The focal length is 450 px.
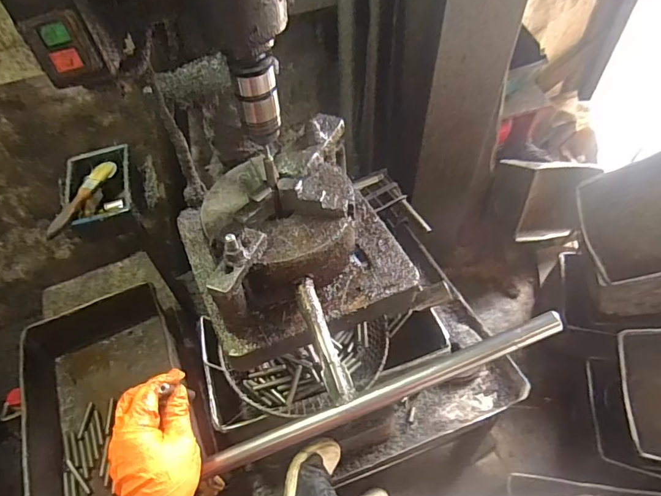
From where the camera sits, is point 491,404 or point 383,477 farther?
point 383,477

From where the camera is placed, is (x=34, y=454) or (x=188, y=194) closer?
(x=188, y=194)

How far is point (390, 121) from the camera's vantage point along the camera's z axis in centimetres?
162.5

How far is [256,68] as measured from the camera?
446mm

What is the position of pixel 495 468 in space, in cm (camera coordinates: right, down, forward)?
(49.4, 67.0, 134.4)

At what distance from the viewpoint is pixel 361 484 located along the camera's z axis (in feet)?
4.133

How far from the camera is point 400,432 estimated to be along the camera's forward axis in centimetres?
97.7

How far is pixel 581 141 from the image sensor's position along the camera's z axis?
2196mm

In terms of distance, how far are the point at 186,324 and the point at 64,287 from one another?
1.220 ft

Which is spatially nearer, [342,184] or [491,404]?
[342,184]

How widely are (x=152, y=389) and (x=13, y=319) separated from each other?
1817 mm

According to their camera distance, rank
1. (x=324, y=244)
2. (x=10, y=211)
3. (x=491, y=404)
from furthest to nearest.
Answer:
(x=10, y=211) → (x=491, y=404) → (x=324, y=244)

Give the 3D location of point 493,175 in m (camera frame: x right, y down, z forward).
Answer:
(0.560, -0.244, 1.665)

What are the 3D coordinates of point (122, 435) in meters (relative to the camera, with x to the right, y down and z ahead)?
(-0.196, 0.177, 0.396)

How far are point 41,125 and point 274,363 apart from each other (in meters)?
1.016

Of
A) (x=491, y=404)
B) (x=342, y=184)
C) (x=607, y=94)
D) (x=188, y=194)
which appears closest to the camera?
(x=342, y=184)

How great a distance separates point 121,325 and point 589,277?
1.402 metres

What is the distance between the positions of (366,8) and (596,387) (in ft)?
4.121

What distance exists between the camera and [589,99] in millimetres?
2139

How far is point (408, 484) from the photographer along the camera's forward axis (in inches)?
50.51

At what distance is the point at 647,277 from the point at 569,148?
40.39 inches

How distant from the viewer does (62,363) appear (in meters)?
0.943

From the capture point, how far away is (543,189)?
5.631ft
